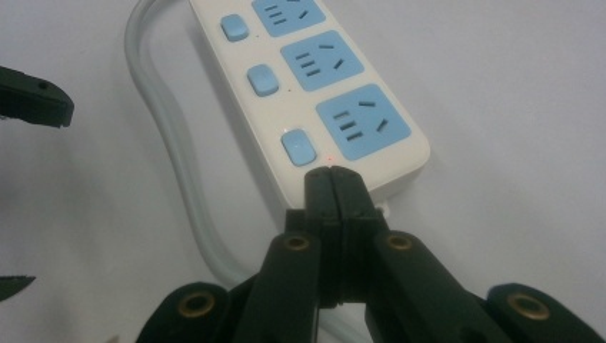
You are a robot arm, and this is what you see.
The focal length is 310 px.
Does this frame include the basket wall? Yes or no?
No.

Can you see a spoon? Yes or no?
No.

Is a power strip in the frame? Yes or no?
Yes.

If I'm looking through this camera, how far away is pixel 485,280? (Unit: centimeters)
Its depth is about 14 centimetres.

